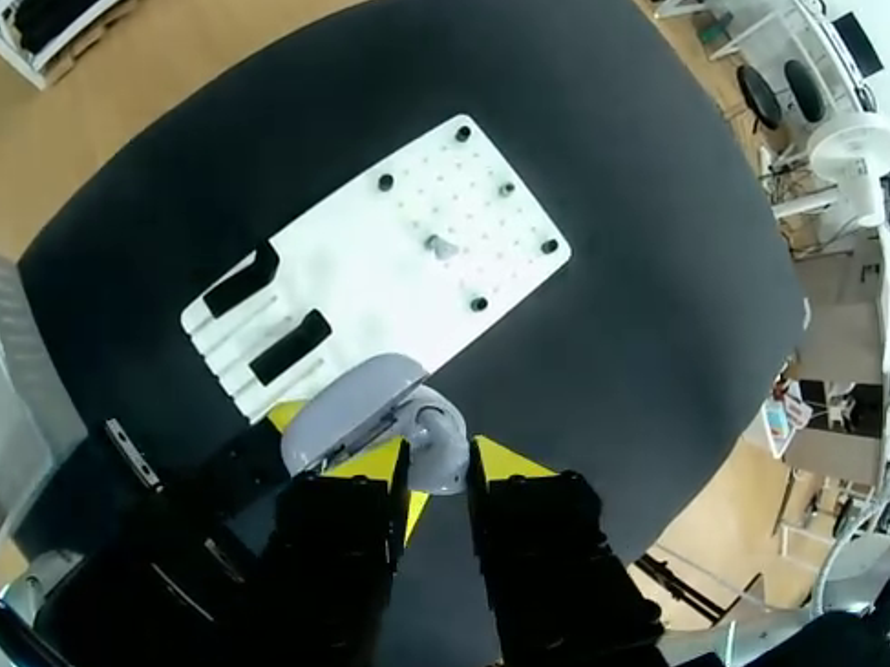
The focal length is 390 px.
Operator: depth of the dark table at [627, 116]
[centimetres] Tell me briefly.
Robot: Estimated at 37 centimeters.
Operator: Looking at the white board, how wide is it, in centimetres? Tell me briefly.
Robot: About 16 centimeters, judging by the image.
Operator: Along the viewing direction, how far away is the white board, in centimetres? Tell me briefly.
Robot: Estimated at 29 centimeters.
